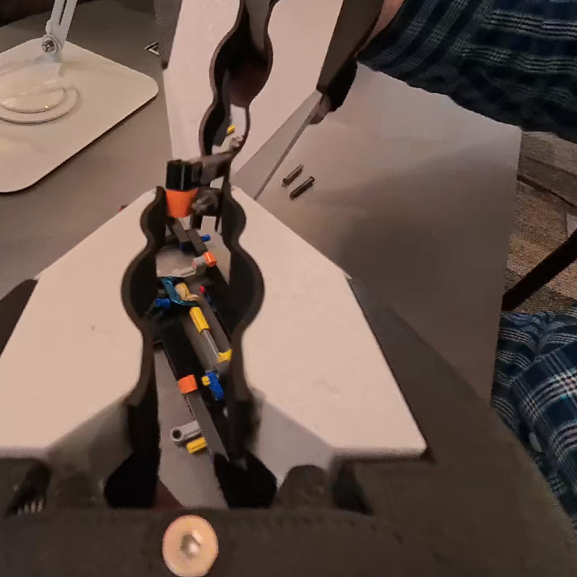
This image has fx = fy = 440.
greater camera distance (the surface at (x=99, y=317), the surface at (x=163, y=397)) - The surface at (x=163, y=397)
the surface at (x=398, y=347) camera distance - 86 mm
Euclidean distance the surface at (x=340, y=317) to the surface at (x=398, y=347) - 11 mm
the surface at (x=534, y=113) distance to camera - 324 mm
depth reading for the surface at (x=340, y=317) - 90 mm
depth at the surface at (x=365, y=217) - 395 mm
